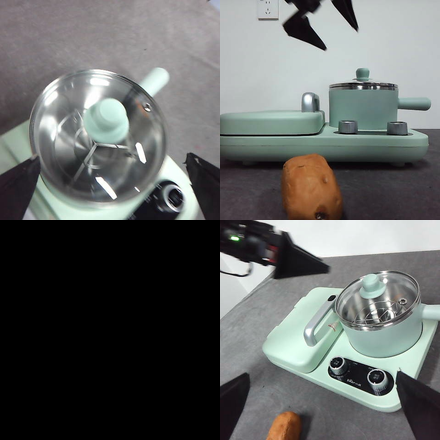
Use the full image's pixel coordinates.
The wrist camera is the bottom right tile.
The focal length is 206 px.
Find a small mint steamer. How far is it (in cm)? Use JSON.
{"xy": [383, 335], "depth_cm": 35.9}
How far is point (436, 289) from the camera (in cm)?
55.2
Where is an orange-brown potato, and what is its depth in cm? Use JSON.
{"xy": [283, 426], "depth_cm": 38.7}
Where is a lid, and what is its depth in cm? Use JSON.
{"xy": [376, 300], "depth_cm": 38.5}
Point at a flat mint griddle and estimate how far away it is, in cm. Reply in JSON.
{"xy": [296, 335], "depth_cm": 49.4}
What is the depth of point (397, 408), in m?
0.340
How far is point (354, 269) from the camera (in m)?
0.790
